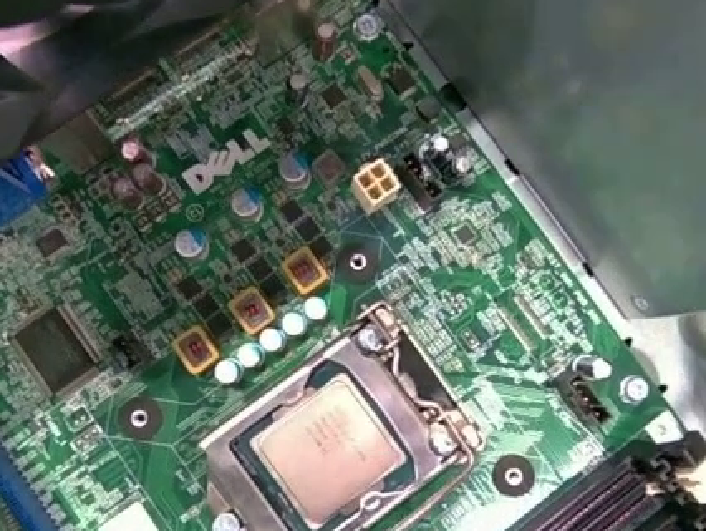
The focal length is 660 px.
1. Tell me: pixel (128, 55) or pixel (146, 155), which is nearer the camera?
pixel (128, 55)
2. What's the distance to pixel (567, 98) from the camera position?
~162mm
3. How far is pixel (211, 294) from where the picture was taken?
~186mm
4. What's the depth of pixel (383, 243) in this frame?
~193mm
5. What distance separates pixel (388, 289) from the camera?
~191mm
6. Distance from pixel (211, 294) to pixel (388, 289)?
~51mm
